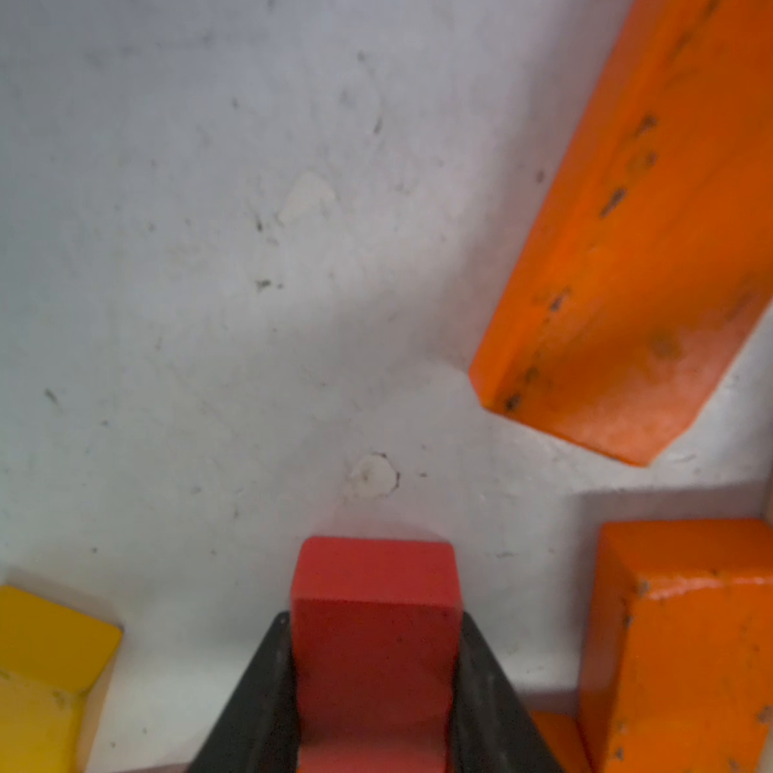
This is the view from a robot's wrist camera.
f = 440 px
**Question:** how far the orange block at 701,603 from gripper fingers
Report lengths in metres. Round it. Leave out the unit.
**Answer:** 0.06

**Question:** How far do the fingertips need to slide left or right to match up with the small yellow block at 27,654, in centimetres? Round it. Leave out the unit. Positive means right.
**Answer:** -7

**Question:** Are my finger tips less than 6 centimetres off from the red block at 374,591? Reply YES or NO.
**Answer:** YES

